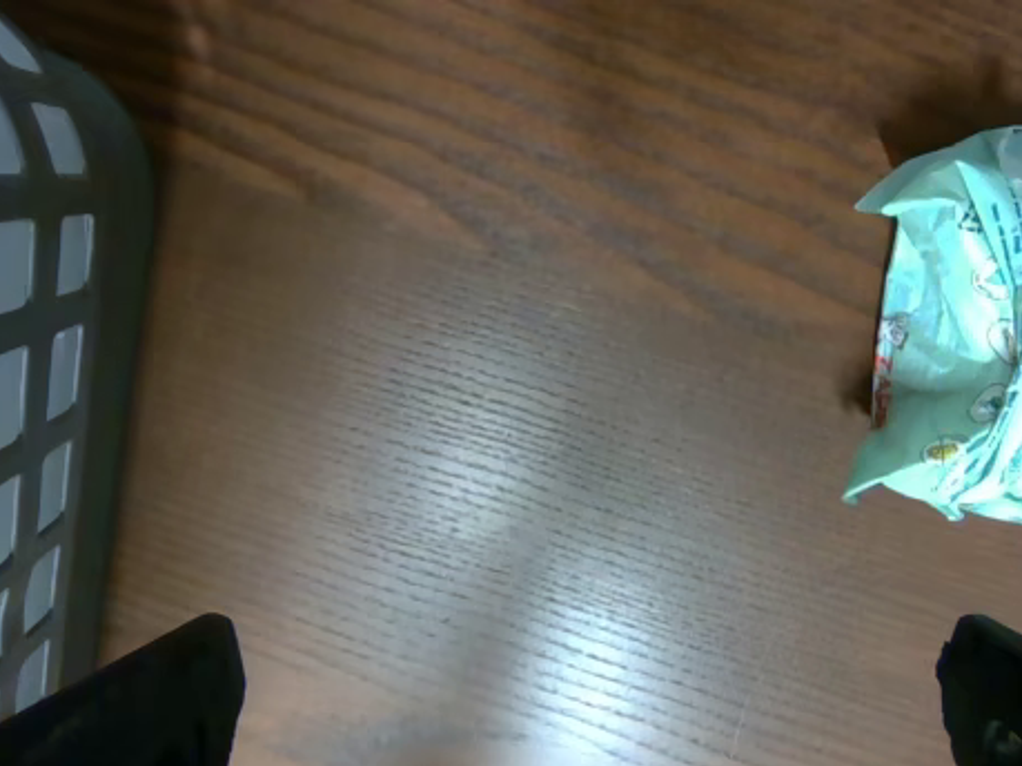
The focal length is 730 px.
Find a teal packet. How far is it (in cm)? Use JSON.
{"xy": [1005, 203], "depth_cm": 18.2}
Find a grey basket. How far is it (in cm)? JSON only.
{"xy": [10, 181], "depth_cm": 15.9}
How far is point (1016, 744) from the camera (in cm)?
7.6
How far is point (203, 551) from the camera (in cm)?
27.5
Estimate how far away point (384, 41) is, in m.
0.217
